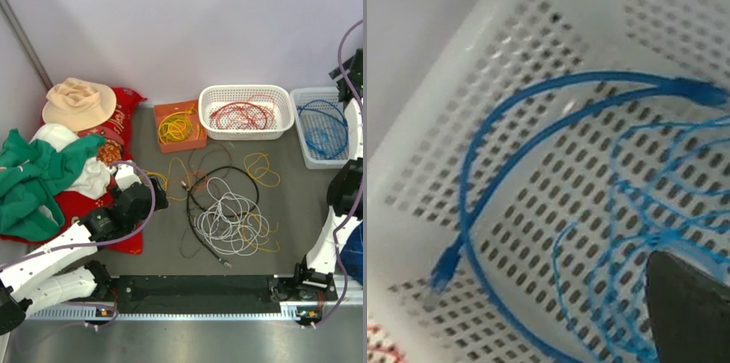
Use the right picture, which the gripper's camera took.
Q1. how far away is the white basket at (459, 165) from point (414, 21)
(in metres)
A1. approx. 0.100 meters

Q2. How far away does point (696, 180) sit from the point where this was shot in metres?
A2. approx. 0.392 meters

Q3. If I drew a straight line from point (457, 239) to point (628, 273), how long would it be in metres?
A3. approx. 0.115 meters

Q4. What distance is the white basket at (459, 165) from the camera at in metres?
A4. approx. 0.397 meters

